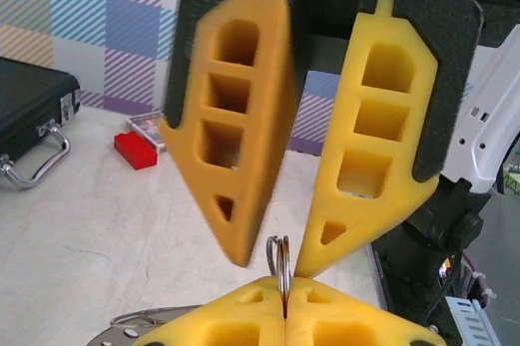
Determine the distance from the small red block at pixel [140, 154] to the black case at pixel [15, 97]. Roughly is fine. Tell me briefly. It comes to 0.16m.
Is the small red block at pixel [140, 154] small enough across to fit a 0.08m opening? Yes
the depth at the small red block at pixel [140, 154]? Roughly is fine. Tell me briefly. Somewhere near 0.52m.
